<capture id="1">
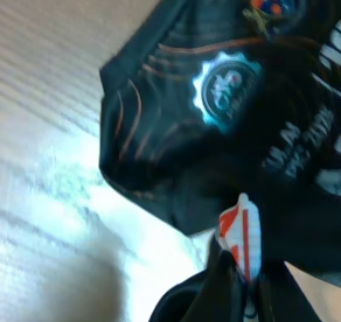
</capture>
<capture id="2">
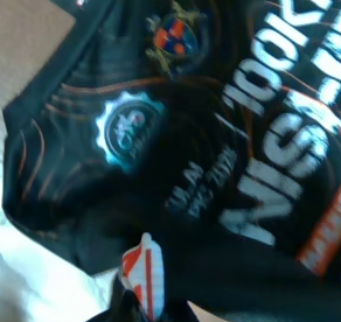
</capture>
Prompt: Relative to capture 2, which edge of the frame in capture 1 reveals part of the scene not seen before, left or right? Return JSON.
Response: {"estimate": "left"}

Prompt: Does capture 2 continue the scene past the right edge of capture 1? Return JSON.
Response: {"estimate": "yes"}

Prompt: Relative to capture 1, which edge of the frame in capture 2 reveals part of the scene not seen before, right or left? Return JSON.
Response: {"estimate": "right"}

